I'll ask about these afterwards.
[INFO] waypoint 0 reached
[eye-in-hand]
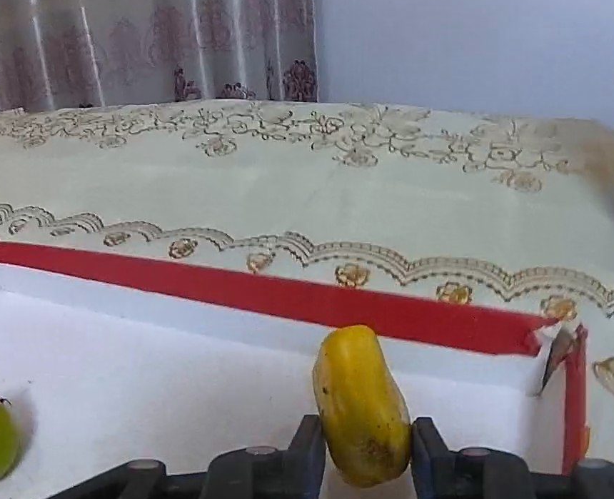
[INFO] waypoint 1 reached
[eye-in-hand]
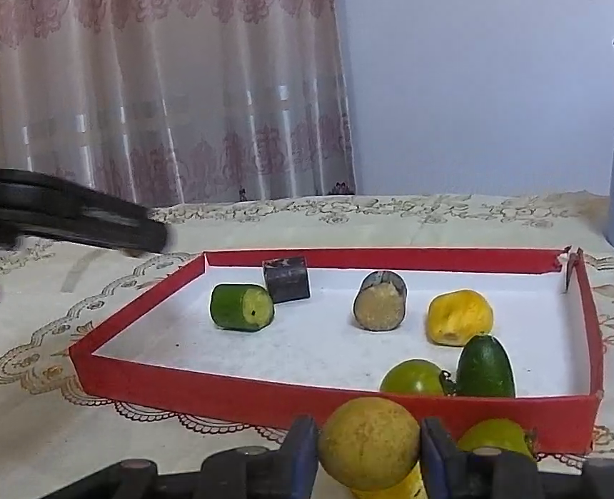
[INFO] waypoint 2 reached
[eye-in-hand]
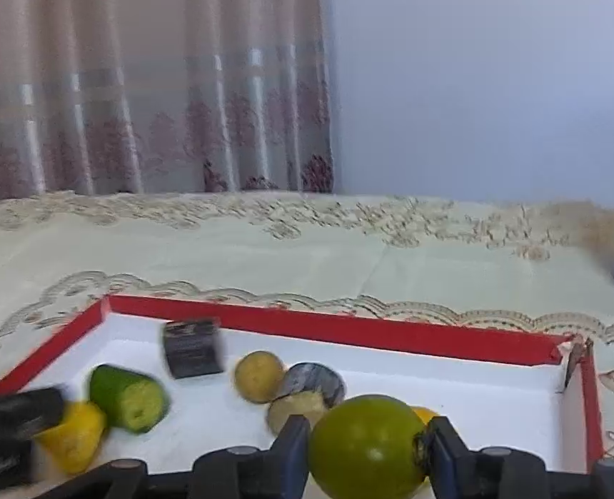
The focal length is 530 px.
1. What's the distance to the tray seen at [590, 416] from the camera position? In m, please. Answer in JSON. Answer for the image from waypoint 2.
{"result_m": 0.210}
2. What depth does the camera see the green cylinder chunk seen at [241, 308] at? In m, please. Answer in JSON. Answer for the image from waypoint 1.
{"result_m": 0.376}
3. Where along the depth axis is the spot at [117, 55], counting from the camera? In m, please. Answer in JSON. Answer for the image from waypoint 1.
{"result_m": 1.105}
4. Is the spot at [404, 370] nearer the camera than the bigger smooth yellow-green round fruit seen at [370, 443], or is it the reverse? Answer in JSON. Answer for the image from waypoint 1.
{"result": "bigger smooth yellow-green round fruit seen at [370, 443]"}
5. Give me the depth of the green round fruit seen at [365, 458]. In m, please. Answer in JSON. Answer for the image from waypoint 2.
{"result_m": 0.120}
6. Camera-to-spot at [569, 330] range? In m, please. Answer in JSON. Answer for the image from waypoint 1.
{"result_m": 0.320}
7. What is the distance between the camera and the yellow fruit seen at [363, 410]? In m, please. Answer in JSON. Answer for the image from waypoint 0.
{"result_m": 0.123}
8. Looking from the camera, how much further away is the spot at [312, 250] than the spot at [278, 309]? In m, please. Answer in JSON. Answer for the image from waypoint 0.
{"result_m": 0.075}
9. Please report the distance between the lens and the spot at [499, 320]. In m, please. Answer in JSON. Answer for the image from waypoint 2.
{"result_m": 0.350}
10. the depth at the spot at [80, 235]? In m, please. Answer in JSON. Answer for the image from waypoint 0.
{"result_m": 0.340}
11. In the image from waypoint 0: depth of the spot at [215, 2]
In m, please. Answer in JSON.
{"result_m": 1.088}
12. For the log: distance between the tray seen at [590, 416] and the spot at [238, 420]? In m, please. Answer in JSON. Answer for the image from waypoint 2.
{"result_m": 0.183}
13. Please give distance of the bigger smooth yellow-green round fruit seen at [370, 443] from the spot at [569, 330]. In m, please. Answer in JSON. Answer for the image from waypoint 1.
{"result_m": 0.255}
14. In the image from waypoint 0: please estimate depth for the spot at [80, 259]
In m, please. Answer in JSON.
{"result_m": 0.255}
